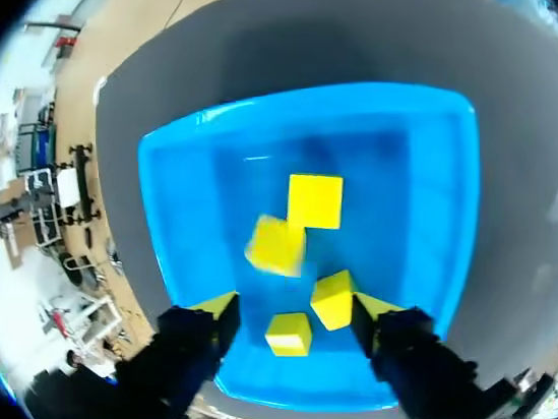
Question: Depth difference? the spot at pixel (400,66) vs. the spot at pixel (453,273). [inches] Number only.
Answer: 1.5

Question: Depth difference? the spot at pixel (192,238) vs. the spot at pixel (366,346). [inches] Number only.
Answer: 2.2

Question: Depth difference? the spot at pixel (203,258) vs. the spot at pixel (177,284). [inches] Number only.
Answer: 1.2

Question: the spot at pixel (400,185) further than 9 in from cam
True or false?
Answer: False

